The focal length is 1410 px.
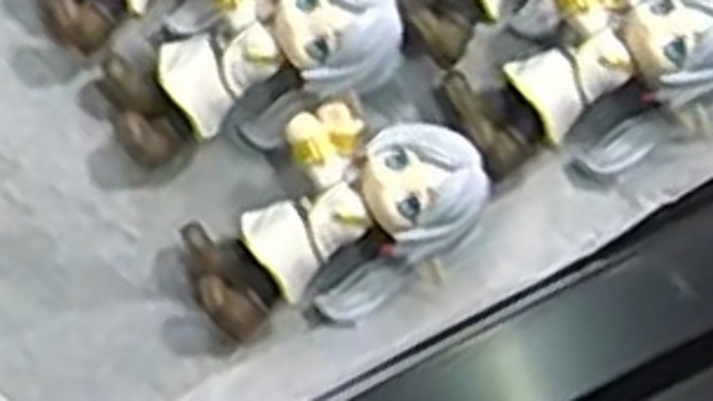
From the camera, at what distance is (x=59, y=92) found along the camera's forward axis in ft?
1.000

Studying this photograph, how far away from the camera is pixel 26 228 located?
29.5 centimetres

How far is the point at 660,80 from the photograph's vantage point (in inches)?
11.65

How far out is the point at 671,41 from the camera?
294mm

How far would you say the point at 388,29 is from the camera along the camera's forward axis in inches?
11.28

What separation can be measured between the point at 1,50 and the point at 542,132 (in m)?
0.118

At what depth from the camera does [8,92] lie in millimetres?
298

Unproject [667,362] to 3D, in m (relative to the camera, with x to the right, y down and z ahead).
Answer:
(0.047, 0.025, 0.222)

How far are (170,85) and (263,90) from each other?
0.080 ft

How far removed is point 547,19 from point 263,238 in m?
0.081

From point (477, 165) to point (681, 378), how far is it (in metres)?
0.079

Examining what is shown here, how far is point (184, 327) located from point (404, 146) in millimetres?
61

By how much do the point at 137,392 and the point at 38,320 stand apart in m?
0.026

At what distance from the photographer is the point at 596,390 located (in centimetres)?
22.1

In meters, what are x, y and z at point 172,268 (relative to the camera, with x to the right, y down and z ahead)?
(-0.040, 0.015, 0.304)

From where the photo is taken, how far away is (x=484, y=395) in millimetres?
221

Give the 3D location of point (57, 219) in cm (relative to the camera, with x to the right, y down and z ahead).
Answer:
(-6.4, 0.4, 29.7)

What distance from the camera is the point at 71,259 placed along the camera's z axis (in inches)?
11.69
